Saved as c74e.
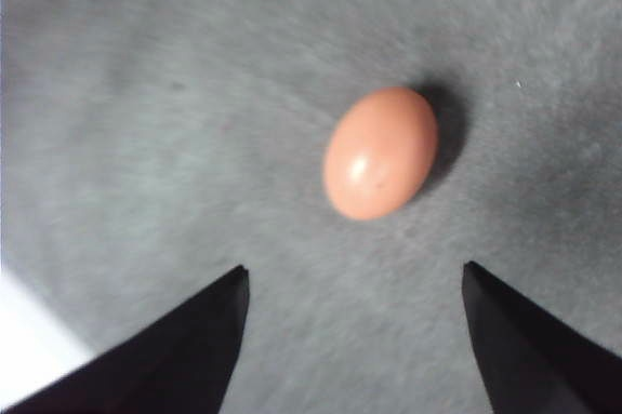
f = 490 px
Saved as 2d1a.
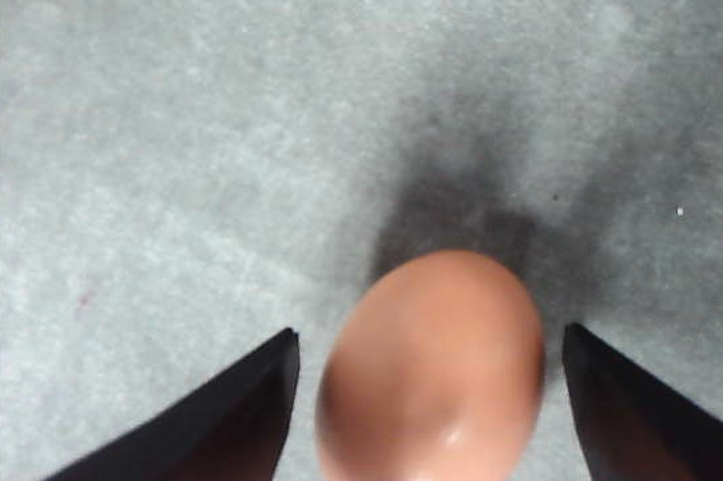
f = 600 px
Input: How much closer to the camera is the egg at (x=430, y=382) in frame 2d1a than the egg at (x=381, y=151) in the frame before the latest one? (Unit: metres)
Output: 0.085 metres
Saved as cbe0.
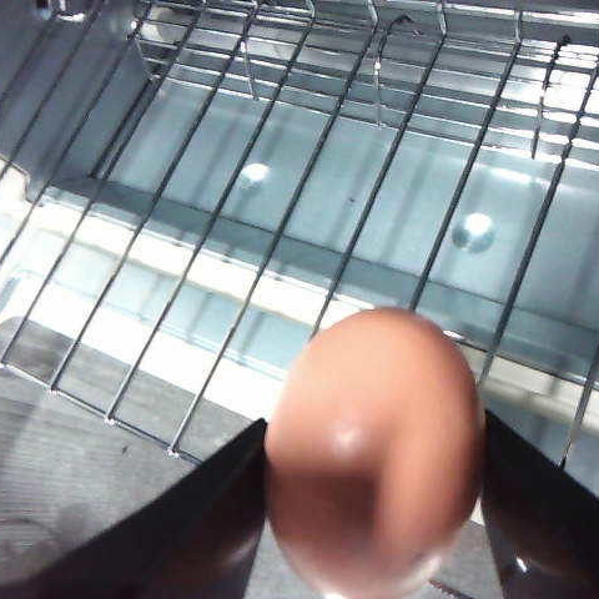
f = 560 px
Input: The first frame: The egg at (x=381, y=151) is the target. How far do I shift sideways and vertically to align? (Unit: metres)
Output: 0.010 metres to the right and 0.007 metres up
